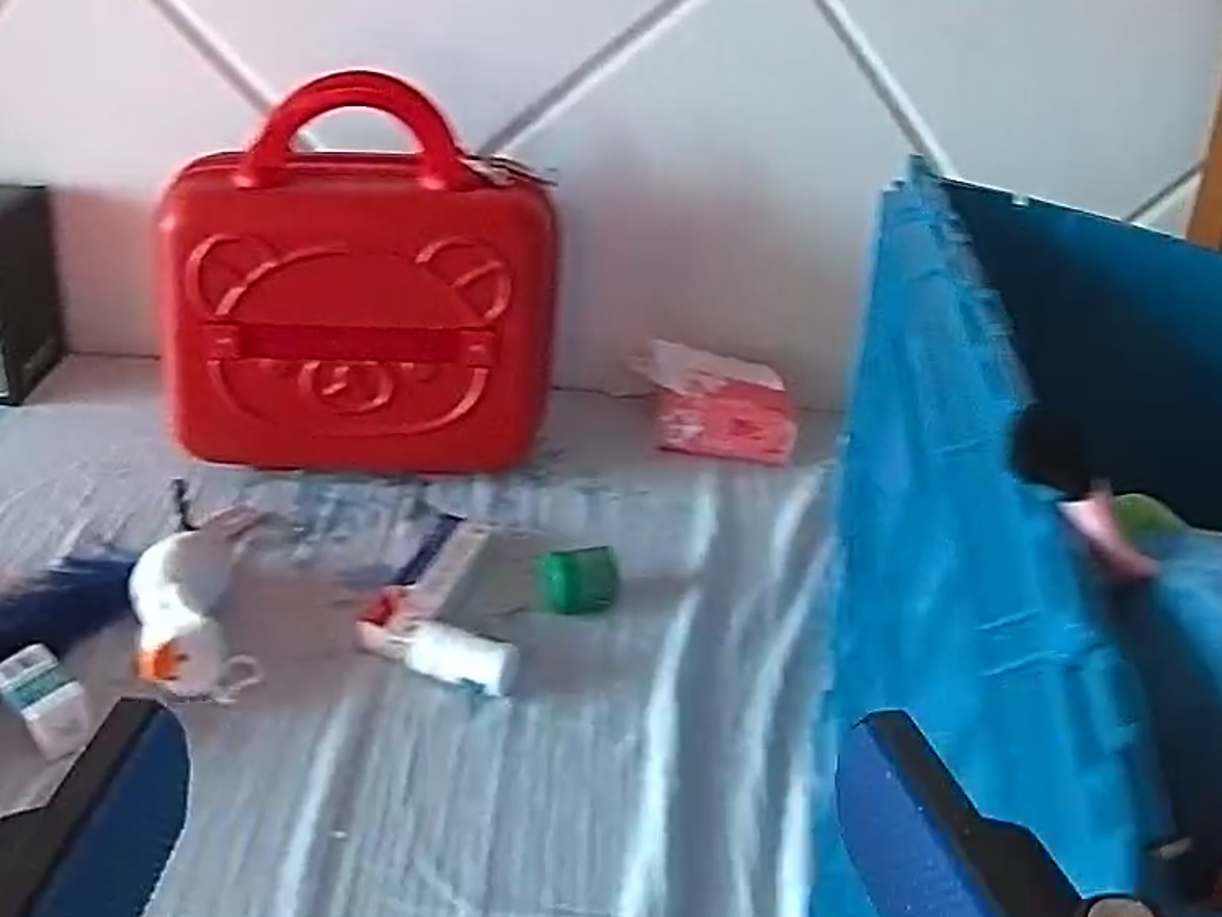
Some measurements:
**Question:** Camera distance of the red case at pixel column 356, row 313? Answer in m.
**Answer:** The camera is 0.698 metres from the red case at pixel column 356, row 313.

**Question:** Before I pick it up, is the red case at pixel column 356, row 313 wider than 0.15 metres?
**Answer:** yes

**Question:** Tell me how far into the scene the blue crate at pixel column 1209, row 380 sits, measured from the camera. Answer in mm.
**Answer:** It's about 585 millimetres away.

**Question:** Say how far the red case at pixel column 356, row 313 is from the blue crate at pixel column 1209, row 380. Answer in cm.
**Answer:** Approximately 61.7 centimetres.

